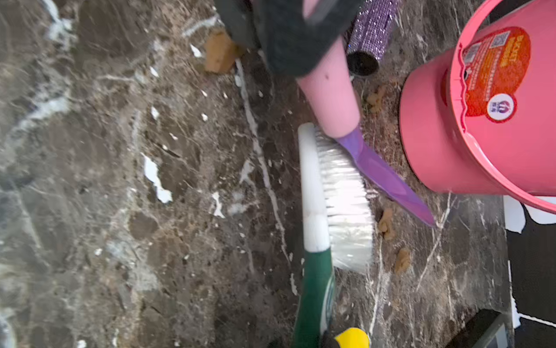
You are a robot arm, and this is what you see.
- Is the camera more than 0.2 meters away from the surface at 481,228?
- Yes
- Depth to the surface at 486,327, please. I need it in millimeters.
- 375 millimeters
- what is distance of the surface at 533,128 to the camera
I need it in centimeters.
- 22.8 centimeters
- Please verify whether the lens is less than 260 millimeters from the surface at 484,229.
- No
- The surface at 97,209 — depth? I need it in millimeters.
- 183 millimeters
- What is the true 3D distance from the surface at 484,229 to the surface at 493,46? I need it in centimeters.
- 30.2 centimeters
